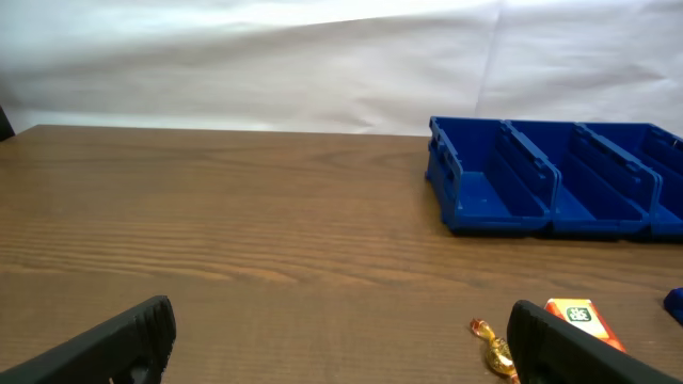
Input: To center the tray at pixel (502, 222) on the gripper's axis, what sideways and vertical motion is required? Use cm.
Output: Right: 16 centimetres; down: 11 centimetres
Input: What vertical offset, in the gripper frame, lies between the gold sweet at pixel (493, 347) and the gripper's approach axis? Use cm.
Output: Down: 14 centimetres
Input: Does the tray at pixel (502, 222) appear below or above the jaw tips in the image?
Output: Above
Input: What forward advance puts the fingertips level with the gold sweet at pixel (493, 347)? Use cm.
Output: 11 centimetres
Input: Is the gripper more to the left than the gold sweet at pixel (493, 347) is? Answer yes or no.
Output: Yes
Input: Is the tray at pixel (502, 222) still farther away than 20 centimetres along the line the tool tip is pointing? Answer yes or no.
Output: Yes
